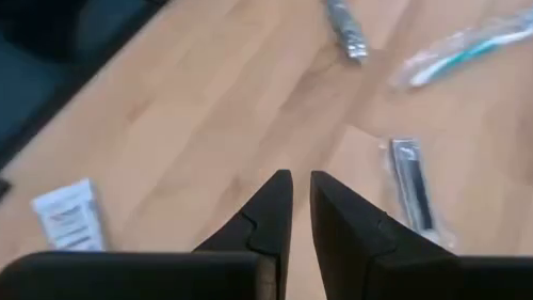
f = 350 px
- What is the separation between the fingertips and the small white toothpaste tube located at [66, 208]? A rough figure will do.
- ~7 in
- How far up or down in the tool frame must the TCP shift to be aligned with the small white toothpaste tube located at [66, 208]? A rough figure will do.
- down: 3 in
